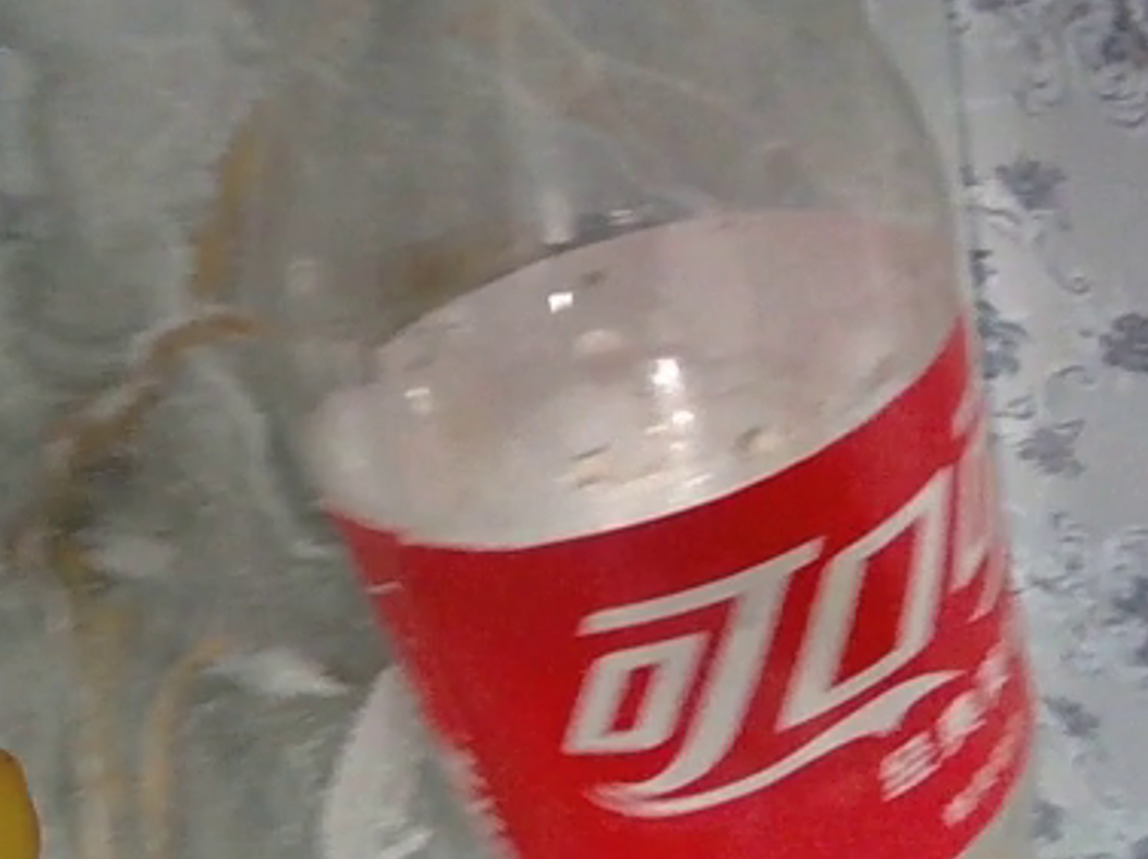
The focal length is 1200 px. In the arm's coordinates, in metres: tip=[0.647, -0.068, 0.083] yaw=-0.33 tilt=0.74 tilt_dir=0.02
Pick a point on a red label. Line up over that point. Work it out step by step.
Red label: at (741, 696)
Where the gripper would land: (590, 791)
Gap right in the picture ≈ 0.007 m
Gap up in the picture ≈ 0.010 m
Picture right, in the arm's axes = (cos(yaw), sin(yaw)) = (cos(-0.33), sin(-0.33)) = (0.946, -0.324)
Picture up, in the arm's axes = (-sin(yaw), cos(yaw)) = (0.324, 0.946)
Move = gap right · picture right + gap up · picture up = 0.007 · (0.946, -0.324) + 0.010 · (0.324, 0.946) = (0.010, 0.007) m
Goal = tip + move = (0.647, -0.068) + (0.010, 0.007) = (0.657, -0.061) m
Length of the move = √(0.010² + 0.007²) = 0.012 m
Already lined up (within 0.02 m)? 0.012 < 0.02, so yes
